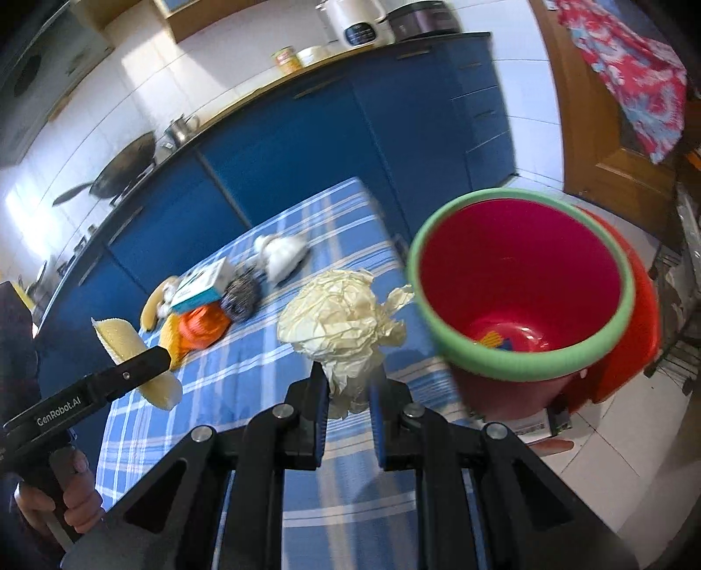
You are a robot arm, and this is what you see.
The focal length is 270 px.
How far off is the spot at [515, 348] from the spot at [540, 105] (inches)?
Just about 43.6in.
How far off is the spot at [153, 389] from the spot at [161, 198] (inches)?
Just about 25.2in.
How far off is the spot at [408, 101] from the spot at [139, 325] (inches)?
Just about 45.6in.
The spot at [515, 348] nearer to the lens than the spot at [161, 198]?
Yes.
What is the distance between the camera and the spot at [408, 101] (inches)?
Close to 28.4in.
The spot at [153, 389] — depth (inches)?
It's 5.5in away.
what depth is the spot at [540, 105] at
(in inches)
It's 28.7in away.
